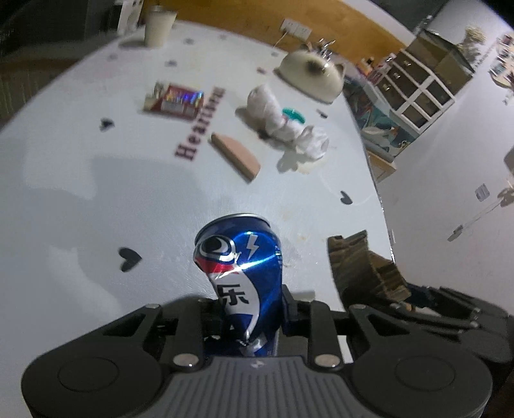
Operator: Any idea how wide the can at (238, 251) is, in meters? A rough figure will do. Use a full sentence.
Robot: To fit around the can at (238, 251), the fingers should spread 0.03 meters.
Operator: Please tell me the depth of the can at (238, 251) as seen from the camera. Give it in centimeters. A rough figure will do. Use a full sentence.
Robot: The can at (238, 251) has a depth from the camera of 11 centimeters.
